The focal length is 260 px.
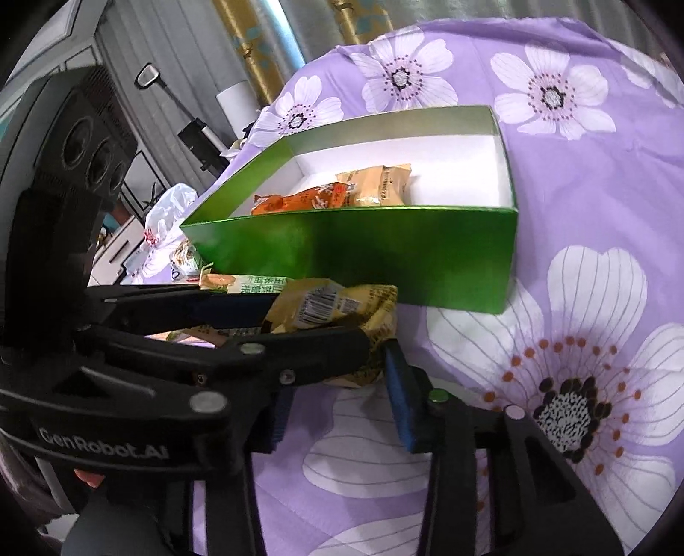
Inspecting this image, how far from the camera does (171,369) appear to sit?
0.176ft

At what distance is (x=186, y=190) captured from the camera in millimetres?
715

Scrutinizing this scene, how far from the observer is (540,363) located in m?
0.102

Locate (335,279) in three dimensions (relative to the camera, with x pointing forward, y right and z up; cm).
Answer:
(17.1, -0.5, 0.0)

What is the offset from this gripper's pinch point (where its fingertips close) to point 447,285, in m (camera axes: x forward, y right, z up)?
(0.002, 0.054, 0.033)

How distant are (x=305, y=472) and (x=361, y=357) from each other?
7.3 cm

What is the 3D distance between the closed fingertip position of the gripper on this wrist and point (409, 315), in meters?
0.048

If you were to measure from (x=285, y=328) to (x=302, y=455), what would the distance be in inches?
2.72

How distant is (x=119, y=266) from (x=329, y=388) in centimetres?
219.8

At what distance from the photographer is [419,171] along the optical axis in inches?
10.50

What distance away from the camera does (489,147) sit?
0.222 meters

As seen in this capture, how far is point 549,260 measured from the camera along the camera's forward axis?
138 mm

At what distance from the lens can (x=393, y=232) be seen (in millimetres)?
120

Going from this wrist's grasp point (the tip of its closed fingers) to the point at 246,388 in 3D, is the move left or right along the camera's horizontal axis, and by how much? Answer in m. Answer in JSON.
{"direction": "left", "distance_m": 0.024}

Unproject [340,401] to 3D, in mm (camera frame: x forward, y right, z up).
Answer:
(130, -1, -65)

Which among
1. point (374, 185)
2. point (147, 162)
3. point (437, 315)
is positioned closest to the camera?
point (437, 315)

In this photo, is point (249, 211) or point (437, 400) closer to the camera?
point (437, 400)

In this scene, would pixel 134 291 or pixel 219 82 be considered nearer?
pixel 134 291

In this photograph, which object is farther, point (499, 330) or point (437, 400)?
point (499, 330)

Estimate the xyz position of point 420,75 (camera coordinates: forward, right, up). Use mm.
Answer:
(378, 148, 395)

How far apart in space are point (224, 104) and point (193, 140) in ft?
0.951

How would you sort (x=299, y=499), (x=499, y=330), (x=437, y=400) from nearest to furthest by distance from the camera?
(x=437, y=400) < (x=299, y=499) < (x=499, y=330)

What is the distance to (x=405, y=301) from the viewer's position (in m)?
0.159

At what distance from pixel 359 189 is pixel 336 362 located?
6.59 inches

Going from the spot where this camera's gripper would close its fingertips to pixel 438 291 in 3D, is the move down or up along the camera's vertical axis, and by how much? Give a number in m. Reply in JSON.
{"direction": "up", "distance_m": 0.030}

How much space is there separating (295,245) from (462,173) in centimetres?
19.6

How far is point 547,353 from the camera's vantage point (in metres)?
0.103
